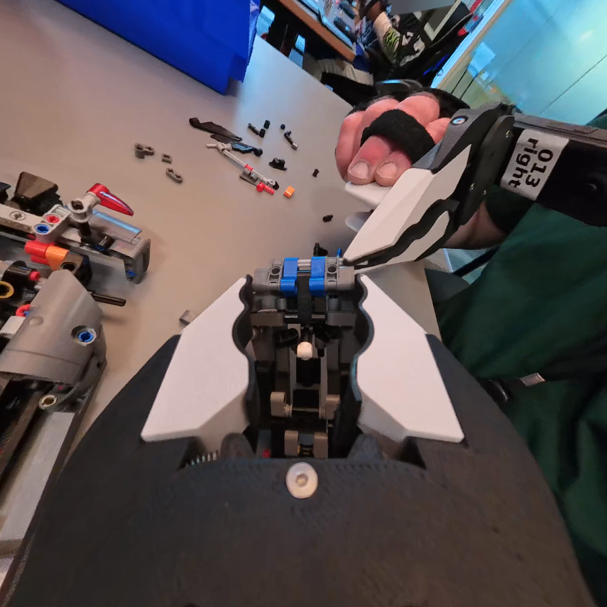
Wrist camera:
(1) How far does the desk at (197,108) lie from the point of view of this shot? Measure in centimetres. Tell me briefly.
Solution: The desk at (197,108) lies at roughly 29.7cm from the camera.
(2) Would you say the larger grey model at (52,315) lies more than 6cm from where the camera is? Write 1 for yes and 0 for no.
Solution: 1
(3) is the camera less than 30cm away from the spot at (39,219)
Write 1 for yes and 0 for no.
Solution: 1
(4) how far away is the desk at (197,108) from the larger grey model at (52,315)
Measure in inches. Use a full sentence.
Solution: The vector from the larger grey model at (52,315) to the desk at (197,108) has a length of 11.9in.
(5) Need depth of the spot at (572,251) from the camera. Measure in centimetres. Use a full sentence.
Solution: The range from the camera to the spot at (572,251) is 25.9cm.
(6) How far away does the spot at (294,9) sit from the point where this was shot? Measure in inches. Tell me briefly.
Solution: The camera is separated from the spot at (294,9) by 44.6in.
